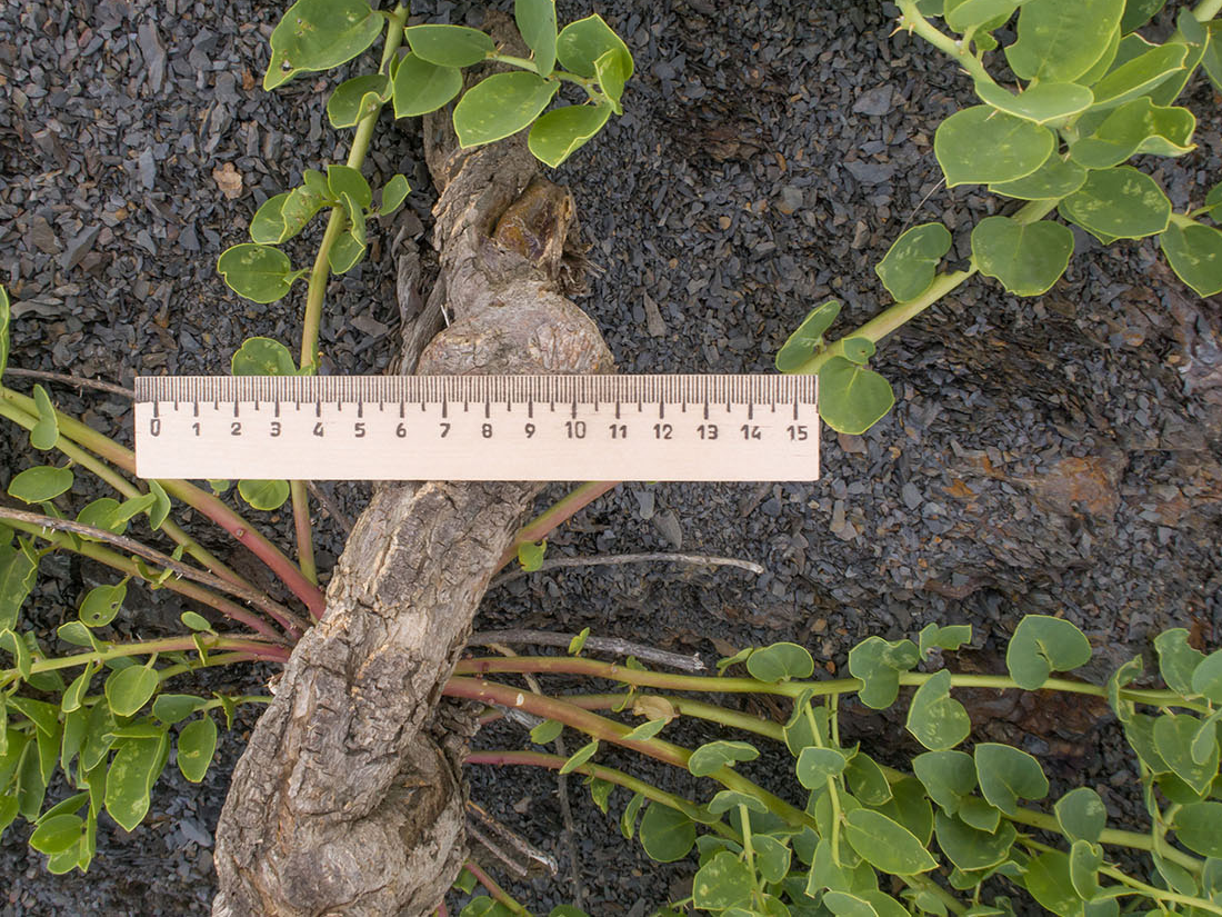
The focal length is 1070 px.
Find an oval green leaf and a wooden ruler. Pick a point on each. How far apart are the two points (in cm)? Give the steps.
Oval green leaf: pixel (501, 106), depth ≈ 23.3 cm
Wooden ruler: pixel (477, 426), depth ≈ 25.1 cm
Offset in the image plane ≈ 7.0 cm
Depth offset = 25.1 - 23.3 = 1.8 cm
Total distance = √(offset in the image plane² + depth offset²) = √(7.0² + 1.8²) = 7.2 cm
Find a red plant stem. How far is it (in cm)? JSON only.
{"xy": [607, 734], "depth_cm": 29.6}
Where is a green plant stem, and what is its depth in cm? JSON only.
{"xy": [780, 688], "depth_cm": 29.2}
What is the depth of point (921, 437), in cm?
31.5
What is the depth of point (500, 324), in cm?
25.9
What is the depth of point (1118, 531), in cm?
30.6
